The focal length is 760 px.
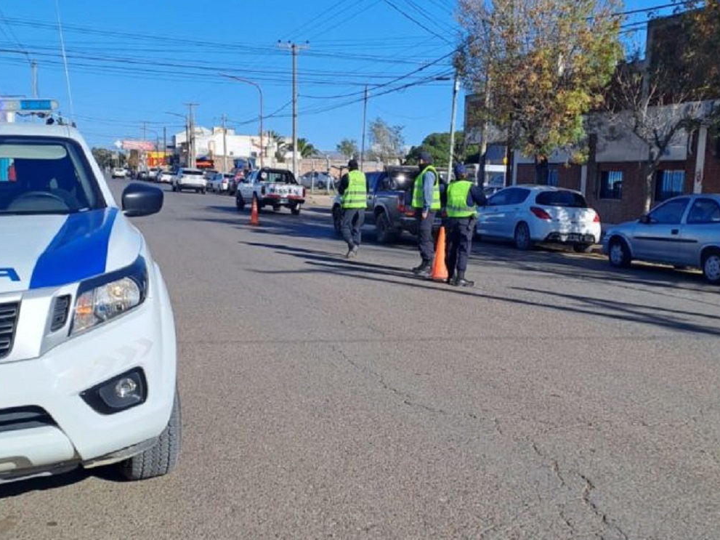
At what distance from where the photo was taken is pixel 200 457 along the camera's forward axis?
443cm

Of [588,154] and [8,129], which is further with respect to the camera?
[588,154]

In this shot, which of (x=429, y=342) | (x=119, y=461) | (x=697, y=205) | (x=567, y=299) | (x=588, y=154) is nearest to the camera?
(x=119, y=461)

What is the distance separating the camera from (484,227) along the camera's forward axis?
20.0m

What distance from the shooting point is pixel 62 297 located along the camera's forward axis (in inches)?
126

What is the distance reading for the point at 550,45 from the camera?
1917 centimetres

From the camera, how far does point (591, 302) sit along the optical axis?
403 inches

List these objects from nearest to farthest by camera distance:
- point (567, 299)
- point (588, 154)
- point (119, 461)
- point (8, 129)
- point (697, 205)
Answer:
point (119, 461) → point (8, 129) → point (567, 299) → point (697, 205) → point (588, 154)

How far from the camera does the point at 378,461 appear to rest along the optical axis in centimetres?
438

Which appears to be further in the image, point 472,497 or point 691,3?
point 691,3

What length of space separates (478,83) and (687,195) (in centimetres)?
863

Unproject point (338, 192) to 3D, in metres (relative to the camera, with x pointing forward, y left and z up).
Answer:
(15.17, 0.42, 1.54)

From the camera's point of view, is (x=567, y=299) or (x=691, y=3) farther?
(x=691, y=3)

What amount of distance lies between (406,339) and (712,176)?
18.0 meters

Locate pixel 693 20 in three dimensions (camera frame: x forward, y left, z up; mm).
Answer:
(15477, -6759, 5051)

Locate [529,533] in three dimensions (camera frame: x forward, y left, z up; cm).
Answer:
(357, -79, -123)

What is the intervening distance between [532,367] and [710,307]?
490cm

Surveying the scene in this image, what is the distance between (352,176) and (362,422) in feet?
31.8

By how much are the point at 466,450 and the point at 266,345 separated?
3111 mm

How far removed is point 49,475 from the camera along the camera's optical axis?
146 inches

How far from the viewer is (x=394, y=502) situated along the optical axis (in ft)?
12.7

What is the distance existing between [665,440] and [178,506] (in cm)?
300

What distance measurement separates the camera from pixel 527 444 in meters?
4.70
